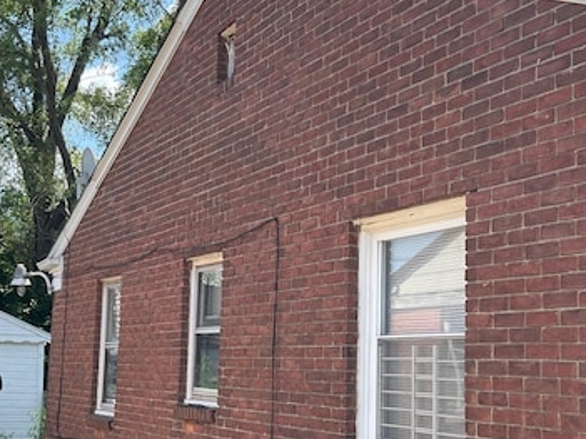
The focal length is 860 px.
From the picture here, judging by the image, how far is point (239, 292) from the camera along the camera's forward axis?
22.1 feet

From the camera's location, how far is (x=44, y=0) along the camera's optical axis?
19618 millimetres

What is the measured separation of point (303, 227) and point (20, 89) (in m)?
16.2

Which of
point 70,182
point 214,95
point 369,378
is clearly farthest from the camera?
point 70,182

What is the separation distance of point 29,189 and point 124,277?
11.7 metres

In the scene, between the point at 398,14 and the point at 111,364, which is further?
the point at 111,364

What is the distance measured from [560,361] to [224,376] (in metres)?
3.46

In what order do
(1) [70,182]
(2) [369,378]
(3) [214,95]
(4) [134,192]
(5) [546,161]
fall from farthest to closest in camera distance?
(1) [70,182] → (4) [134,192] → (3) [214,95] → (2) [369,378] → (5) [546,161]

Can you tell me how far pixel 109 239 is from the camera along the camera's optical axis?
972 centimetres

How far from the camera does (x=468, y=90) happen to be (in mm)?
4727

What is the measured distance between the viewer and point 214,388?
24.2ft

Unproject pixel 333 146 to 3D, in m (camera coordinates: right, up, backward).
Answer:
(0.27, 0.50, -5.85)

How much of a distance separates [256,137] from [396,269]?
2015 millimetres

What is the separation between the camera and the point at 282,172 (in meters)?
6.40

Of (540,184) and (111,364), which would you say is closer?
(540,184)

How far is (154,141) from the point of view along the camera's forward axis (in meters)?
8.88

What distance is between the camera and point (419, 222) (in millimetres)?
5151

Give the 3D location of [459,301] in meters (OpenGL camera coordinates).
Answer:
(0.94, -0.46, -4.80)

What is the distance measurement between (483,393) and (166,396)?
424 centimetres

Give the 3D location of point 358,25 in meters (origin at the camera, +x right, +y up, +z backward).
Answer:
(0.44, 1.29, -5.80)

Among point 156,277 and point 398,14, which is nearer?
point 398,14

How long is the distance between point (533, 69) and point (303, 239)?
87.3 inches

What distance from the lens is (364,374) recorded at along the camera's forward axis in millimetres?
5356
